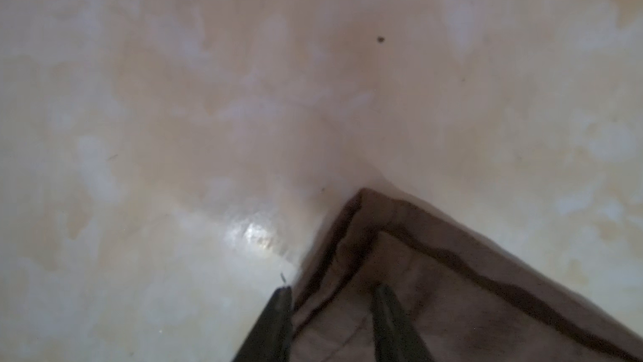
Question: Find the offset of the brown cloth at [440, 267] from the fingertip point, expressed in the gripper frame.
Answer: 1.6 inches to the right, 0.1 inches up, 0.5 inches forward

